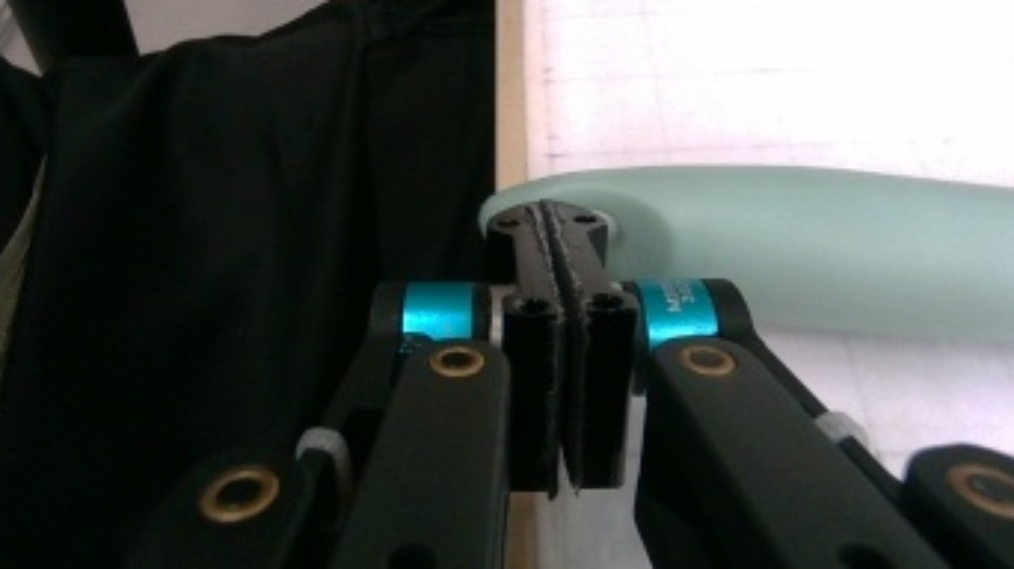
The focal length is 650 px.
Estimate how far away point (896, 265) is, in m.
0.10
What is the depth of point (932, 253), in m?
0.10
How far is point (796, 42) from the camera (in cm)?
14.2
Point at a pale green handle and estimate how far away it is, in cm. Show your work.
Pixel: (882, 256)
Endpoints: (787, 325), (801, 169)
Span in the image = √((801 - 787)² + (325 - 169)²) = 157 px
True span ≈ 2.5 cm
Distance from the camera = focal length × true span / span in the image = 650 × 2.5 / 157 = 10.4 cm
